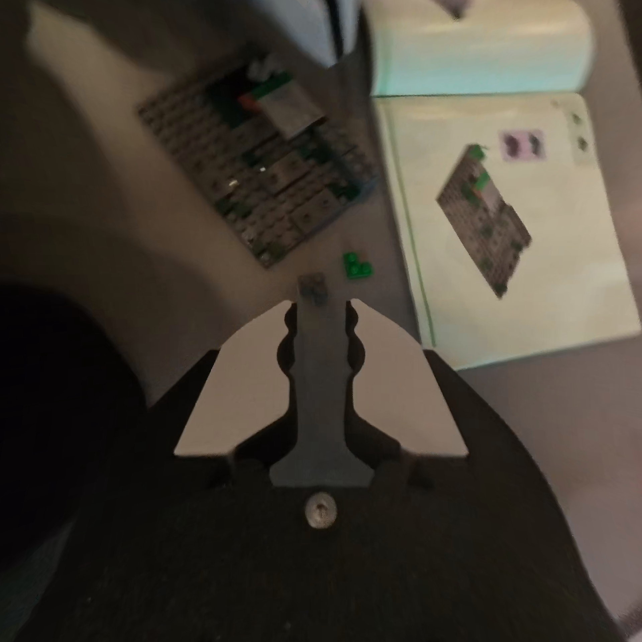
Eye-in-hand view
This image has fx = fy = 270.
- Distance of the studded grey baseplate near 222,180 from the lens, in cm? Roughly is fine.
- 17 centimeters.
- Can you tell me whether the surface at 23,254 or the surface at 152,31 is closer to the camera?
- The surface at 23,254.
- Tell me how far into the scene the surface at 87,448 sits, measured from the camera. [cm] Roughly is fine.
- 13 centimeters.
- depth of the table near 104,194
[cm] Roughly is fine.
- 16 centimeters.
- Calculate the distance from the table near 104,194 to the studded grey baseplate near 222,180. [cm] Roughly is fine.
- 7 centimeters.
